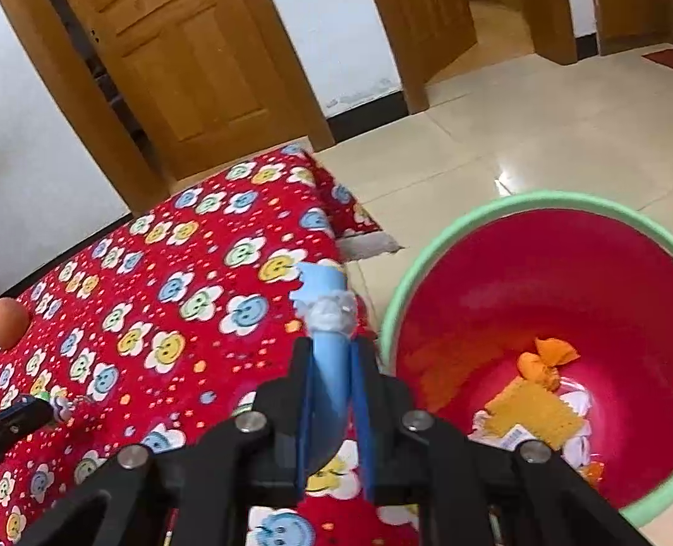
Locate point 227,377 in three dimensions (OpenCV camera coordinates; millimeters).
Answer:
(-71, 69, 240)

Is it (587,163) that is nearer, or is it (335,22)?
(587,163)

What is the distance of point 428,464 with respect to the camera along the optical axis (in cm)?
6.9

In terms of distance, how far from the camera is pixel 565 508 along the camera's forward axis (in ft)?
0.176

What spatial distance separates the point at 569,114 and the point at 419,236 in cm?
84.6

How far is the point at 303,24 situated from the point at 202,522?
4.993 feet

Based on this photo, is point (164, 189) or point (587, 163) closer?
point (587, 163)

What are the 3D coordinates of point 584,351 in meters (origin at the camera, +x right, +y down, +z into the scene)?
(0.272, 0.091, 0.357)

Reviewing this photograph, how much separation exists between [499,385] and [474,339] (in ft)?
0.306

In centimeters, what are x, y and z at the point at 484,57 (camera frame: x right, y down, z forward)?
(82.4, -117.0, 178.1)

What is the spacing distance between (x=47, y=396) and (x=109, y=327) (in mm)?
103

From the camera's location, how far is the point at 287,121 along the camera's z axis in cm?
166.7

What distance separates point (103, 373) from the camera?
11.12 inches

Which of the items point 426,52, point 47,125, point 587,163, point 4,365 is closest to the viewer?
point 4,365

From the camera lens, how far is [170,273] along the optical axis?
1.149 feet

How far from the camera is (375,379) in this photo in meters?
0.096

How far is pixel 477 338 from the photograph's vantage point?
36.3 centimetres

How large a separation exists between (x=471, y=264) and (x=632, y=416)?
0.245m

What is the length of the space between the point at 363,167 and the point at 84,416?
1303 millimetres

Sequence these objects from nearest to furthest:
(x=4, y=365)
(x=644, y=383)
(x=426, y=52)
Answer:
(x=644, y=383), (x=4, y=365), (x=426, y=52)

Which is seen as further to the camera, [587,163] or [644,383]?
[587,163]

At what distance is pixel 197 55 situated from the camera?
144.5cm

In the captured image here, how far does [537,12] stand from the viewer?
1465 millimetres
